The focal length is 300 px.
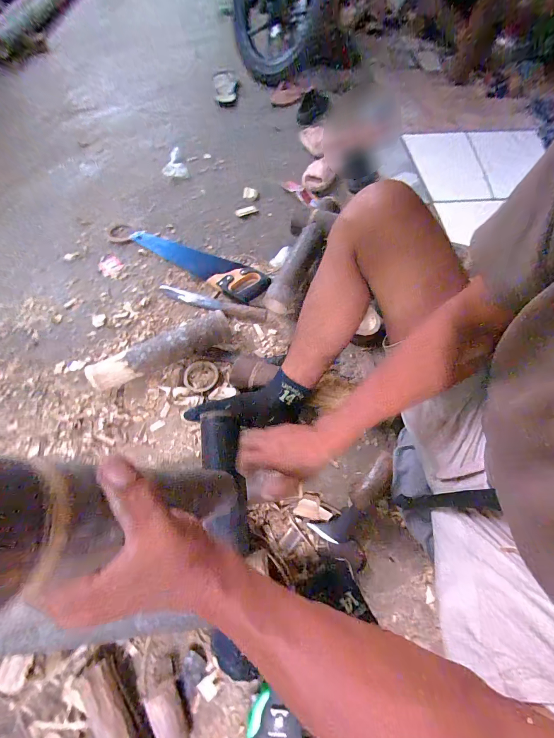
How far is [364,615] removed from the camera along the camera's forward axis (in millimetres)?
422

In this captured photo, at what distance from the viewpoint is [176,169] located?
3.427 ft

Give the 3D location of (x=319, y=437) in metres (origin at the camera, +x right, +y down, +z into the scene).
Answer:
(0.081, 0.132, 0.584)

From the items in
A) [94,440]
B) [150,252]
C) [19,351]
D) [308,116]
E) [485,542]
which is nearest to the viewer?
[485,542]

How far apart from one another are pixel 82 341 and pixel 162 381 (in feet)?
0.81

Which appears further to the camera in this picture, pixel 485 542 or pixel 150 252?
pixel 150 252

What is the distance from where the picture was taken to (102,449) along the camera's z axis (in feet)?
2.01

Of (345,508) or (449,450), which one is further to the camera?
(345,508)

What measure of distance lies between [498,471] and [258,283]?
64.5cm

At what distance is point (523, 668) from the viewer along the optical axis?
10.02 inches

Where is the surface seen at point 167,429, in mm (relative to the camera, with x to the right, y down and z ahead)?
(-234, 130, 647)

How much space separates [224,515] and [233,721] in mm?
273

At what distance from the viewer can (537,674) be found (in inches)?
9.77

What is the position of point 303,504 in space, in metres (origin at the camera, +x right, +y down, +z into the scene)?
(0.050, 0.255, 0.569)

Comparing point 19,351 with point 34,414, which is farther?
point 19,351

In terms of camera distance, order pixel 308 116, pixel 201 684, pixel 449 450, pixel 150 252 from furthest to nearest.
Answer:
pixel 308 116 → pixel 150 252 → pixel 201 684 → pixel 449 450

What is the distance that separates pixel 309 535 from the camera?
550 millimetres

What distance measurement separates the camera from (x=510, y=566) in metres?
0.32

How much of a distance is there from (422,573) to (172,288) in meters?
0.84

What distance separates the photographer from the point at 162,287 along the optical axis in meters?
0.82

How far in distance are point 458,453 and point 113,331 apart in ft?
2.52

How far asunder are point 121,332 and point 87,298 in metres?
0.15

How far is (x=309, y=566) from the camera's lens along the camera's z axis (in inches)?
20.84
